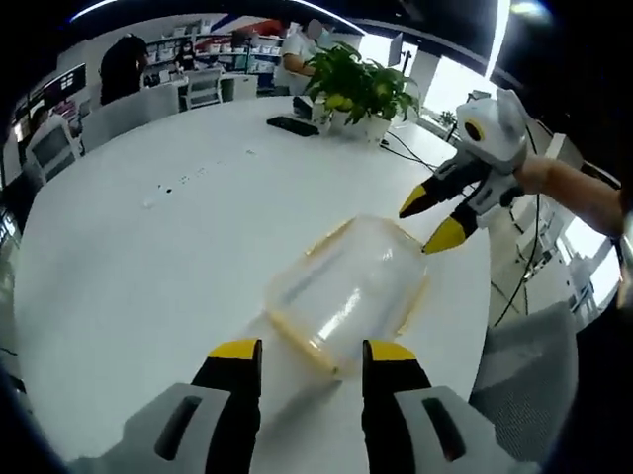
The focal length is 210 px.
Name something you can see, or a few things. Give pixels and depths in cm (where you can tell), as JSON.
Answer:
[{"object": "clear food container", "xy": [348, 288]}, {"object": "dark phone", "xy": [293, 125], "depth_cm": 58.4}, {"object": "round white table", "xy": [147, 247], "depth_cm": 22.2}, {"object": "potted plant", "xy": [361, 88], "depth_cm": 46.8}]

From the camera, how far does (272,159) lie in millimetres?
426

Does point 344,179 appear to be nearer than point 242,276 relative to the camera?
No

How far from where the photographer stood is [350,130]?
597mm

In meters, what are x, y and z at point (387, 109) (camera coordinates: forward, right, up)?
(0.523, 0.229, 0.420)

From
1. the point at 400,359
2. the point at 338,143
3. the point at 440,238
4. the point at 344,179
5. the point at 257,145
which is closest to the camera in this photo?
the point at 400,359

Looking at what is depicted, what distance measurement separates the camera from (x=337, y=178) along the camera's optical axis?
16.68 inches

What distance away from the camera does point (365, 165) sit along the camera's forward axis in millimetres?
505

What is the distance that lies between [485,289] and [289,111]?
90.2cm

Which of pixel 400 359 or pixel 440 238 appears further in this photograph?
pixel 440 238

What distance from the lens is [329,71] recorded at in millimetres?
464

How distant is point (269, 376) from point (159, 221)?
0.26 m

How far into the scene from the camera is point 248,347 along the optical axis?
9.1 centimetres

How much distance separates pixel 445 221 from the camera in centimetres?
17.8

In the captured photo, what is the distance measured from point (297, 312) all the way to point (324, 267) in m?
0.07

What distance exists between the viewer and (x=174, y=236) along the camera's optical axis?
0.804ft

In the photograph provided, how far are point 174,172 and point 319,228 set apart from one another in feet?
1.04

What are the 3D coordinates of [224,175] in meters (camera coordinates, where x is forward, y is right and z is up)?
(0.356, -0.170, 0.131)
